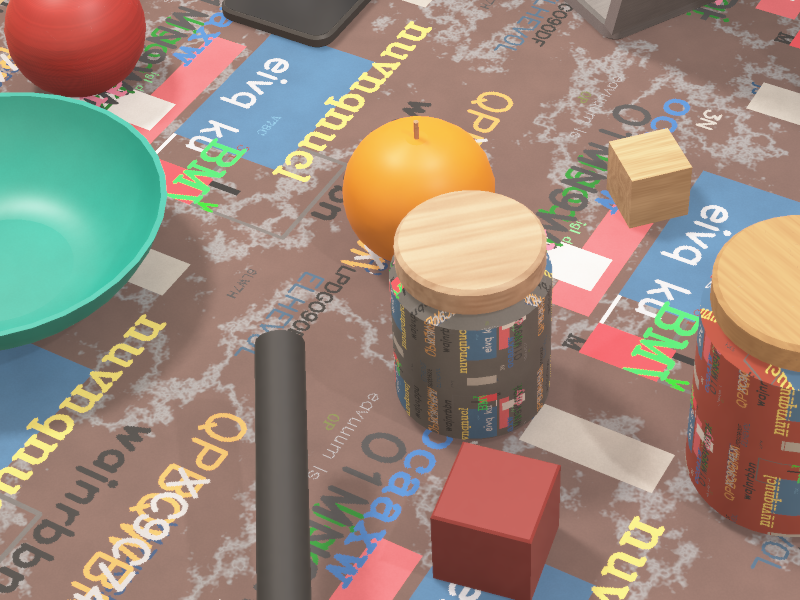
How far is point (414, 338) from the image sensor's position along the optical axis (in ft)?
2.713

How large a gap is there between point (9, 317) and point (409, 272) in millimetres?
230

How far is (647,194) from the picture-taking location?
94.8 cm

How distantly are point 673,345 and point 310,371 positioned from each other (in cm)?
17.3

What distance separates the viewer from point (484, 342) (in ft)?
2.671

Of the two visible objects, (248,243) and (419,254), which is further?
(248,243)

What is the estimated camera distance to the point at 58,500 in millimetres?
852

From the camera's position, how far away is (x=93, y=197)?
0.975 m

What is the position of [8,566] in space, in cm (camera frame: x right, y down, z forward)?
(-17.0, 11.6, 82.7)

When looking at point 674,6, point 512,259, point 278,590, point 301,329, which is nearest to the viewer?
point 278,590

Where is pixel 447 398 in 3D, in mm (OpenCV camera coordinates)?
(21, 44, 842)

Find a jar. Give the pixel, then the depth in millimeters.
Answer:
(471, 314), 808 millimeters

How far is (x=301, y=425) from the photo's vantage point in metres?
0.794

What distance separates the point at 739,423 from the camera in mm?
777

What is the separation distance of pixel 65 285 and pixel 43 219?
52 mm

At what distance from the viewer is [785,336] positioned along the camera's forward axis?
0.742 meters

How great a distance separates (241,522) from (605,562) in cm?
16.1

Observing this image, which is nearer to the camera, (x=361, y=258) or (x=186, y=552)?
(x=186, y=552)
